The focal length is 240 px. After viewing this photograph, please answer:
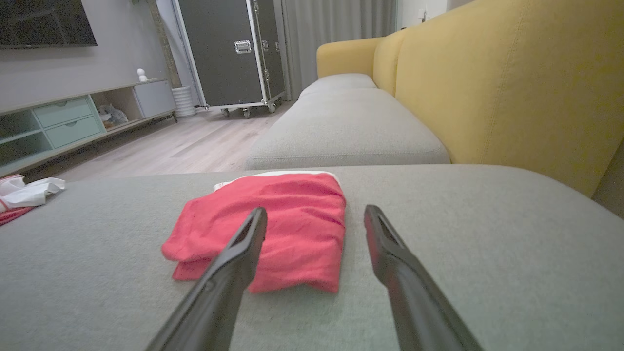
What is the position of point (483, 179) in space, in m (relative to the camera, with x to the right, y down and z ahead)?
(0.268, -0.024, 0.372)

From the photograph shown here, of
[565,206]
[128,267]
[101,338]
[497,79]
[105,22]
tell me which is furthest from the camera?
[105,22]

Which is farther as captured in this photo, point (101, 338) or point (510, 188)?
point (510, 188)

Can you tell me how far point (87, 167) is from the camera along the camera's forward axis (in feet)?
5.827

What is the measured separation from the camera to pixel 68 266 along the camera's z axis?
261 millimetres

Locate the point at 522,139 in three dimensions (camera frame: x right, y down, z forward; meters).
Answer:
(0.443, -0.117, 0.494)

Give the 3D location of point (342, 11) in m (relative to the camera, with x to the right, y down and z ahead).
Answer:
(0.380, -2.331, 3.004)

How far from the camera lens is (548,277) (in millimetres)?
204

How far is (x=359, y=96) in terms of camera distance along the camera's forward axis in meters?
1.180

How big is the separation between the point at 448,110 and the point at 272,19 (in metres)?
2.970

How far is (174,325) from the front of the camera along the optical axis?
0.063 m

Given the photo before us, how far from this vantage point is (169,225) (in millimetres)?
307

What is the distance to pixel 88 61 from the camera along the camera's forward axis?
2.160 m

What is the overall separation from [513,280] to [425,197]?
145 mm

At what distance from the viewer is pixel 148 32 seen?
111.23 inches

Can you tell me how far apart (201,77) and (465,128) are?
271.5 cm

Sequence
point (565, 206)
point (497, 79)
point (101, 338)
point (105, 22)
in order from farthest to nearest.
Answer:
point (105, 22)
point (497, 79)
point (565, 206)
point (101, 338)

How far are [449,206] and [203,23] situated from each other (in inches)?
112.59

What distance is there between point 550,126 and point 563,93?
6.4 cm

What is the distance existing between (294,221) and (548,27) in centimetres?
57.2

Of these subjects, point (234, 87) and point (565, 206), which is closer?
point (565, 206)

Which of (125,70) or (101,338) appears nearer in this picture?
(101,338)

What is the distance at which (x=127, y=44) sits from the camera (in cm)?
255.7
